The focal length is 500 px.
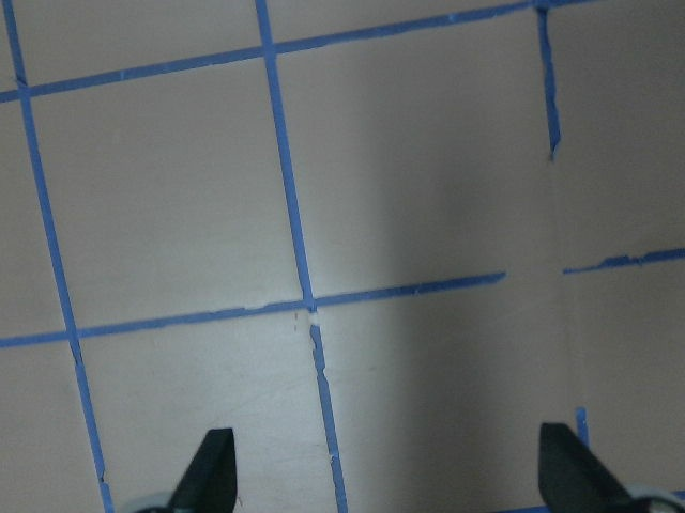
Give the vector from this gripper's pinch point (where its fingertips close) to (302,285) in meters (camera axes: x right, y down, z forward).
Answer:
(-0.054, -0.031, 0.317)

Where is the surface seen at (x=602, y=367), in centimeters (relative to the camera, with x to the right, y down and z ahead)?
(24.3, 10.3, 47.0)

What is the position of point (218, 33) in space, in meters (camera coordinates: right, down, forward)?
(-0.117, -0.207, 0.457)

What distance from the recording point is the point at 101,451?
0.51 meters

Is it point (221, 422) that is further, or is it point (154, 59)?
point (221, 422)

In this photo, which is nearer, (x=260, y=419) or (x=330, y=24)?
(x=330, y=24)

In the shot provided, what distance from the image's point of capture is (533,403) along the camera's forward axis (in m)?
0.48

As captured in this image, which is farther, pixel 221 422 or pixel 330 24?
pixel 221 422

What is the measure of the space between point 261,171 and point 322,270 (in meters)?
0.11

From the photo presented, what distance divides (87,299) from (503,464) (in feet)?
1.45

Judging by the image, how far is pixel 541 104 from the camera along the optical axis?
1.469 feet

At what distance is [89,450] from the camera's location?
20.01 inches

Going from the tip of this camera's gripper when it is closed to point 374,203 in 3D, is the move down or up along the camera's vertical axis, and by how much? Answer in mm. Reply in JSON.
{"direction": "up", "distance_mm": 109}

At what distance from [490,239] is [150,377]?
0.36 m

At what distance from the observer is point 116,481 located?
0.51 m

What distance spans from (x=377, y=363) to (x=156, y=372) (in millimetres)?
220

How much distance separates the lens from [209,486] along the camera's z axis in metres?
0.12

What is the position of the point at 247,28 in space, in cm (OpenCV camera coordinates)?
(-9.0, -21.1, 45.5)

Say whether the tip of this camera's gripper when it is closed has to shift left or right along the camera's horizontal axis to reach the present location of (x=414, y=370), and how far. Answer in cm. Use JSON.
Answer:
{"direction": "right", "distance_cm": 5.4}

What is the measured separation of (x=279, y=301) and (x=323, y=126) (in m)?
0.17

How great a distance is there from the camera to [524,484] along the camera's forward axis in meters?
0.49

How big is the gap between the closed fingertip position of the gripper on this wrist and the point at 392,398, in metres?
0.34

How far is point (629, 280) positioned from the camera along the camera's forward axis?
460 mm

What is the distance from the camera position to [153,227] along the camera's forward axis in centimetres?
47.9

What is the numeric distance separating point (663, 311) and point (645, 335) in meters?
0.03
